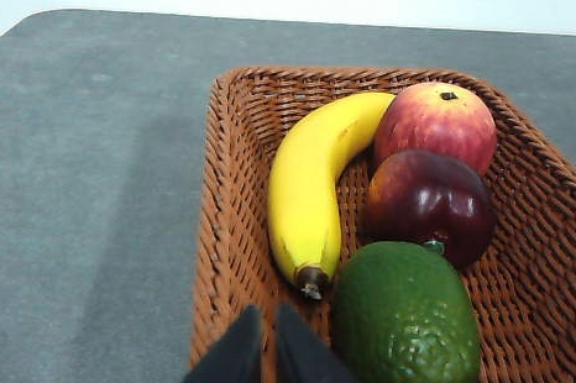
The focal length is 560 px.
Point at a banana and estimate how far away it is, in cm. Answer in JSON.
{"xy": [317, 185], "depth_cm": 29.3}
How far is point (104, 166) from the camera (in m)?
0.392
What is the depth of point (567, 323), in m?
0.258
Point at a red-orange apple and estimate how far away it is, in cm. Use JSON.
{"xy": [436, 125], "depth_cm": 31.6}
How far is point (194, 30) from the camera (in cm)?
65.9
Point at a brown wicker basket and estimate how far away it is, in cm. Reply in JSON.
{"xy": [223, 221], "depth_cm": 24.1}
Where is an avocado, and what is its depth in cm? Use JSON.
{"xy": [406, 324], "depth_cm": 19.9}
